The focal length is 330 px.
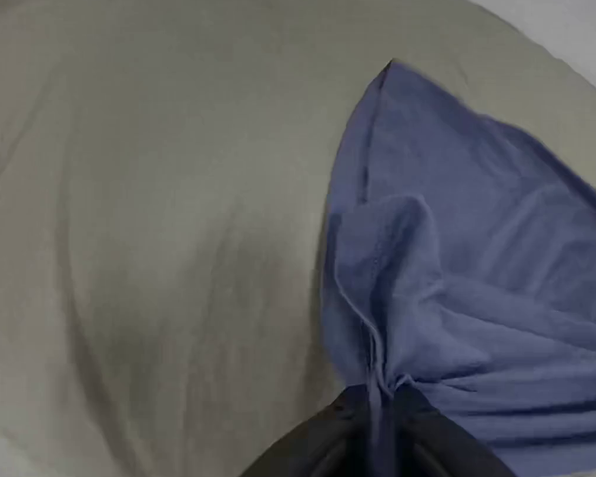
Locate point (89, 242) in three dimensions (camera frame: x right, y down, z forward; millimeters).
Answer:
(-103, 1, 146)

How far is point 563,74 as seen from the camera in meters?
0.616

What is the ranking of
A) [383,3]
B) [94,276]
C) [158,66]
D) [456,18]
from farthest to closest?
[456,18]
[383,3]
[158,66]
[94,276]

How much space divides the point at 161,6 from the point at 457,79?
0.327 meters

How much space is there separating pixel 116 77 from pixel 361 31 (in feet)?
0.835

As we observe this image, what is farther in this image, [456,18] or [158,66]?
[456,18]

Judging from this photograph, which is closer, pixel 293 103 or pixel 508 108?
pixel 293 103

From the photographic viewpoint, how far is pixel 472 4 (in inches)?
28.43

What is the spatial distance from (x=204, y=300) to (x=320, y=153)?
11.4 cm

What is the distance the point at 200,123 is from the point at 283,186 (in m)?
0.068

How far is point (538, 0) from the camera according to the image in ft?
2.208

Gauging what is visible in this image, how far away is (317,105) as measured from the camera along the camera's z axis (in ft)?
0.750

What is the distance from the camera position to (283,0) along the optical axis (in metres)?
0.325

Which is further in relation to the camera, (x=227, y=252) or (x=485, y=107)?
(x=485, y=107)

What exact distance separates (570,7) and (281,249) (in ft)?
3.971

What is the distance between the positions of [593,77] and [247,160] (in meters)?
1.312

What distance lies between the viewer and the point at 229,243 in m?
0.162

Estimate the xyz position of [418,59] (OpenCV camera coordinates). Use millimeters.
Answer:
(122, -201, 318)

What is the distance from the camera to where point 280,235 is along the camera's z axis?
0.169 m

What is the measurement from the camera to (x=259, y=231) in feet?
0.552

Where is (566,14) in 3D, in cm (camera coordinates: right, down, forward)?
(79.3, -75.2, 66.2)

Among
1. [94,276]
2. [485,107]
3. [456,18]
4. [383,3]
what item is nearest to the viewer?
[94,276]

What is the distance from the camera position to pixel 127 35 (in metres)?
0.236
